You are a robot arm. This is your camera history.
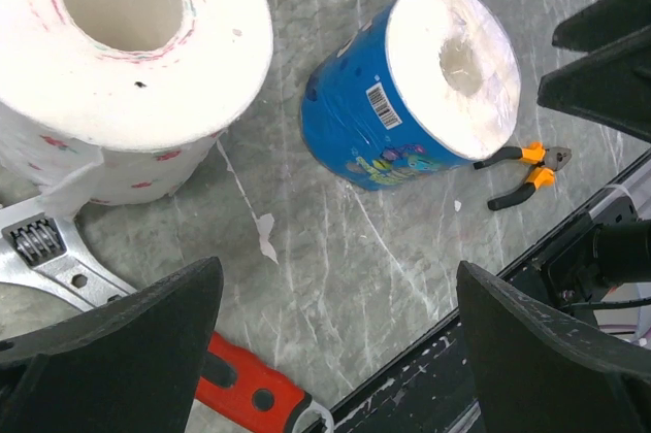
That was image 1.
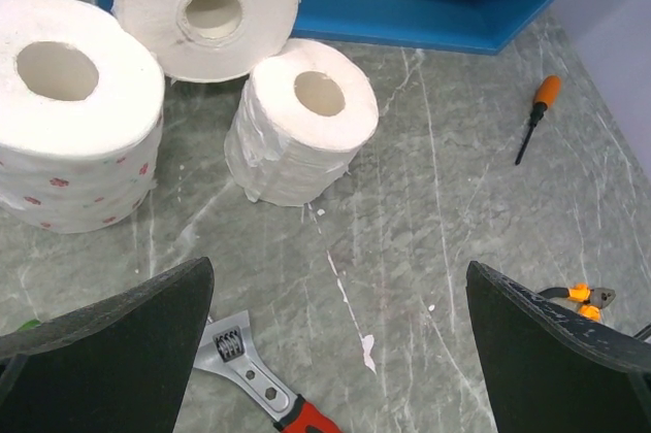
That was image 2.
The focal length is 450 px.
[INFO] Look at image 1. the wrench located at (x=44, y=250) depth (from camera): 21.5 cm
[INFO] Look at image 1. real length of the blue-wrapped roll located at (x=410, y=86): 14.8 cm
